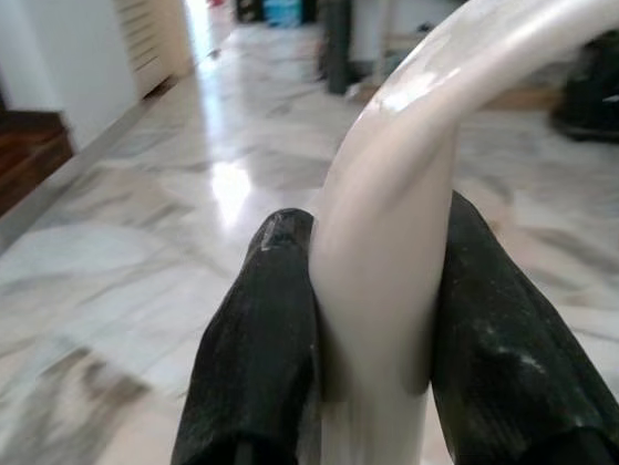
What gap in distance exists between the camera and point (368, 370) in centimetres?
6.9

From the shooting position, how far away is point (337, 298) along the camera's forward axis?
0.063 metres

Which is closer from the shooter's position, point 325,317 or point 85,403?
point 325,317

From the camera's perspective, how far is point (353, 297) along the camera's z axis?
0.062 meters

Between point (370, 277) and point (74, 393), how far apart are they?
1.011 m

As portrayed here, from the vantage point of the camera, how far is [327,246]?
6.2cm

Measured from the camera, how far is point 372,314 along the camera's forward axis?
63 mm

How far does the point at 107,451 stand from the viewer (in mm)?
808

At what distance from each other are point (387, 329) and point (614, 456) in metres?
0.045

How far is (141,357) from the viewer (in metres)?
0.957

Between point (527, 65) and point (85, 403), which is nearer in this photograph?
point (527, 65)

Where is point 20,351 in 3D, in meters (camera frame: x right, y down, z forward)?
(-0.629, 0.259, 0.981)

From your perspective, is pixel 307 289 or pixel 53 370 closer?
pixel 307 289

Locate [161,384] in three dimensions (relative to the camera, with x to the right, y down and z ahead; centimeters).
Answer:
(-29.8, 30.6, 90.0)

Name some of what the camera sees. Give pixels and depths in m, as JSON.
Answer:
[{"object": "pale dustpan handle", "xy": [391, 244], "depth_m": 0.058}]

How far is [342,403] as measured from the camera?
0.072 metres

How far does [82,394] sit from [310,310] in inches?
39.17

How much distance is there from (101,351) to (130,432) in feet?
0.713
